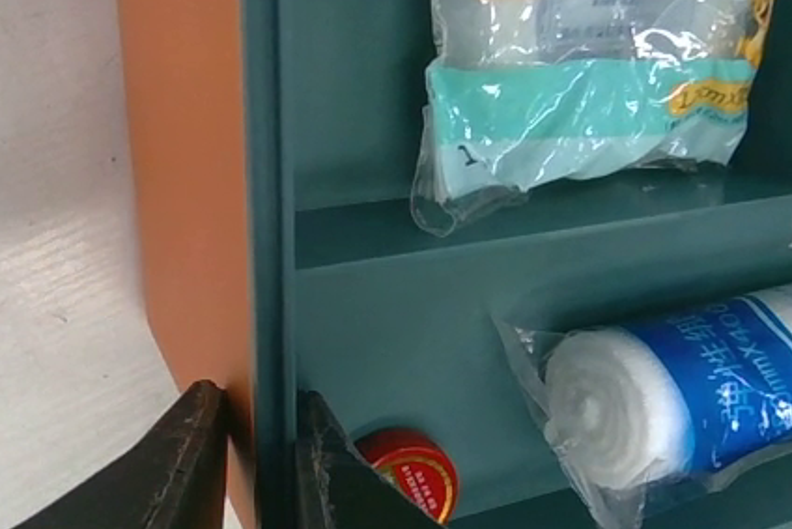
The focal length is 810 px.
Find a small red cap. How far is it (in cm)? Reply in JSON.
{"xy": [398, 451], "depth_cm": 16.8}
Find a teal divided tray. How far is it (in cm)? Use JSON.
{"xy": [381, 300], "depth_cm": 16.9}
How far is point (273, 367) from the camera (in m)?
0.119
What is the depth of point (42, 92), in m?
0.209
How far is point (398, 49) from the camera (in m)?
0.161
